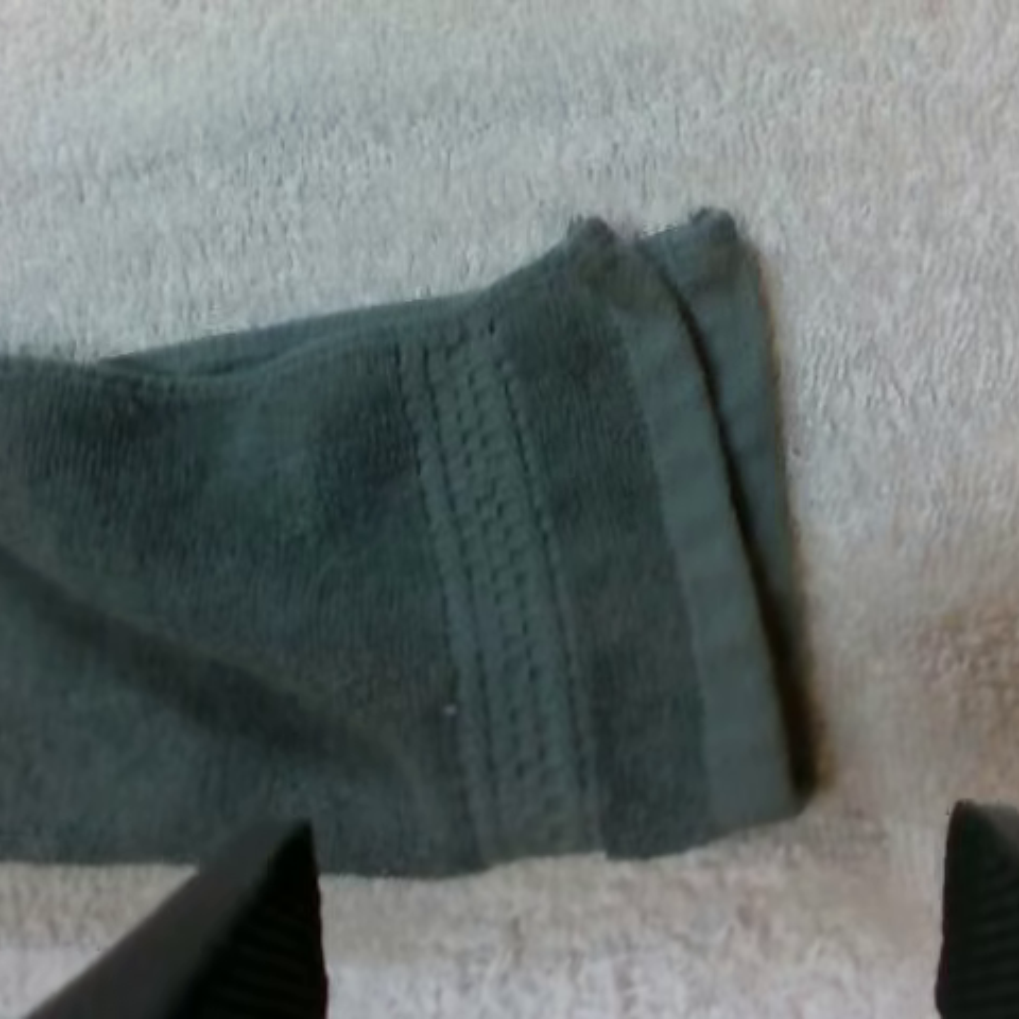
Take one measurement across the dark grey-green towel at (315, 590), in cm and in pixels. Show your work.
Real size: about 13.6 cm
Edges: (291, 323), (340, 868)
Apparent size = sqrt((340 - 291)^2 + (868 - 323)^2) = 547 px
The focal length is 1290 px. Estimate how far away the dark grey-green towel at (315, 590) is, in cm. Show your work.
Distance = focal length * real size / apparent size = 1290 * 13.6 / 547 = 32.1 cm
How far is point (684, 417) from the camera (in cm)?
28.8
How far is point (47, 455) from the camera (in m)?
0.33
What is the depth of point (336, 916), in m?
0.31
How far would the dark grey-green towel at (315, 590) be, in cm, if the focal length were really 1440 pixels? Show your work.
Distance = focal length * real size / apparent size = 1440 * 13.6 / 547 = 35.8 cm
